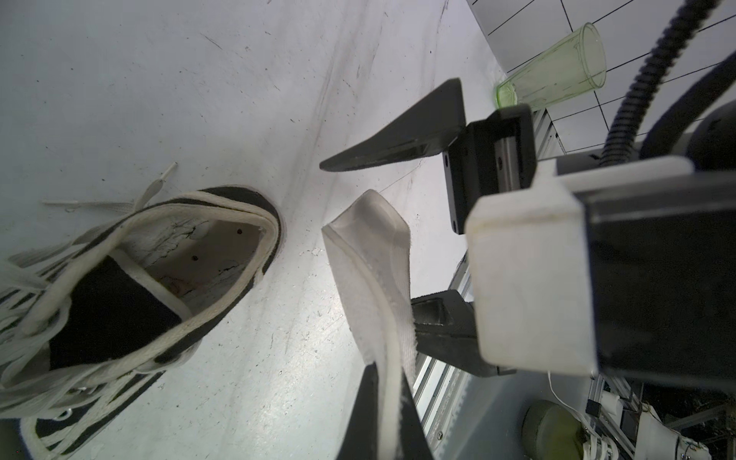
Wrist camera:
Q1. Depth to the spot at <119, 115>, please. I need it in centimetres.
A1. 19.4 cm, roughly.

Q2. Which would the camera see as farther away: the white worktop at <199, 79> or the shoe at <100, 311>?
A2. The white worktop.

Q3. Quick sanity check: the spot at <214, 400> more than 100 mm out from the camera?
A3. Yes.

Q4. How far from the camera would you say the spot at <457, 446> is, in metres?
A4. 0.373 m.

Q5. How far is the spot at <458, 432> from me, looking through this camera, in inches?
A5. The depth is 14.7 in.

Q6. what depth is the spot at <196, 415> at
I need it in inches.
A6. Approximately 8.4 in.

